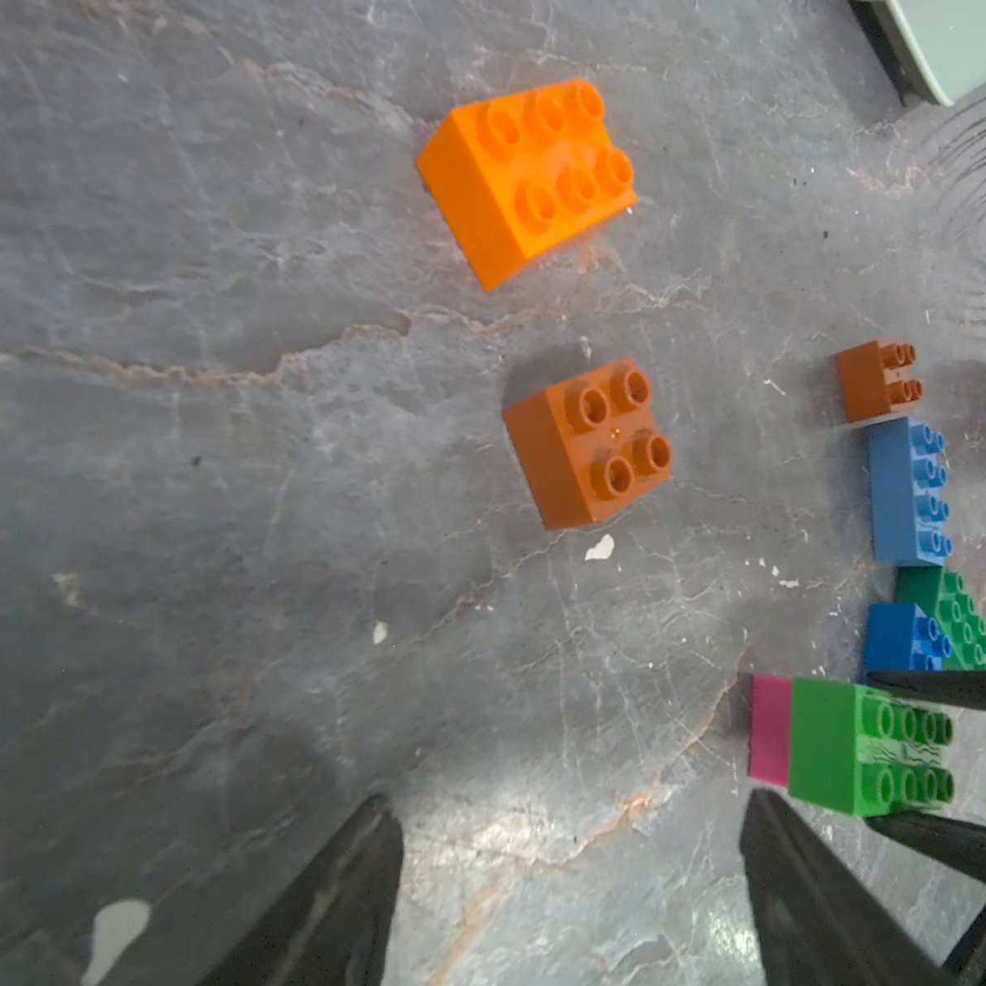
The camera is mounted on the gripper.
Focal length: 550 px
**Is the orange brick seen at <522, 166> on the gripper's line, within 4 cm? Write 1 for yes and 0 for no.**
0

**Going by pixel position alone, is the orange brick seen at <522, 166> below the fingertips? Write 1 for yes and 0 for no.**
0.

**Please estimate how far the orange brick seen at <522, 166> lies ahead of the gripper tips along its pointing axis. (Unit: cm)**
Approx. 8.5 cm.

